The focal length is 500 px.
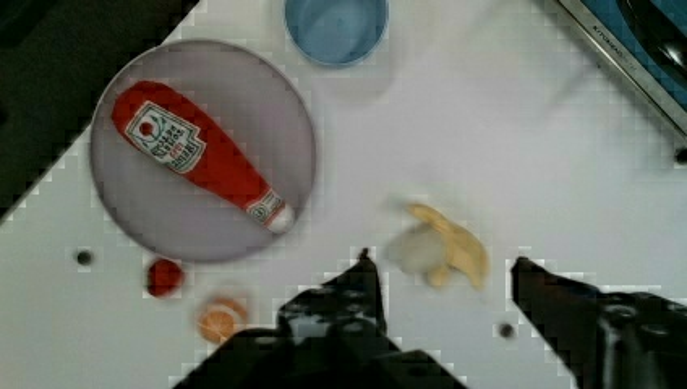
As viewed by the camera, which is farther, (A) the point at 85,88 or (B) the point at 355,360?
(A) the point at 85,88

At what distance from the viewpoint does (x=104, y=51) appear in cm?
119.7

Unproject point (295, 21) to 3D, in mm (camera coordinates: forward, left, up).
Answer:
(570, 63, 190)

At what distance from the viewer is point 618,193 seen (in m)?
0.589

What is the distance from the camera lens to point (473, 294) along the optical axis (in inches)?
23.13

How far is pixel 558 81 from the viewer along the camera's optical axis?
0.591m

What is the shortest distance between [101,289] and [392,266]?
0.341 meters

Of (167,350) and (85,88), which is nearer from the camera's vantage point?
(167,350)

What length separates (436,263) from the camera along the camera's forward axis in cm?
58.4

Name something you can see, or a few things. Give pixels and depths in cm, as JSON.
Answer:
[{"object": "table", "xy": [503, 146], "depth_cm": 58.8}]

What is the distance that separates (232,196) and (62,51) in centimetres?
92.1

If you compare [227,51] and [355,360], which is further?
[227,51]

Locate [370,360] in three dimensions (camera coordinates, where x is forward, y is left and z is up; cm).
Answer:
(9.1, -0.3, -3.1)

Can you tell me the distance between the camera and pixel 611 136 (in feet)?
1.936

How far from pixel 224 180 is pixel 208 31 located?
0.597 ft

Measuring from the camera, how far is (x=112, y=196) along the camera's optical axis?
57.8 cm

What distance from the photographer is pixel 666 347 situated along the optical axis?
10.4 cm

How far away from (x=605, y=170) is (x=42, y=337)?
2.249 feet
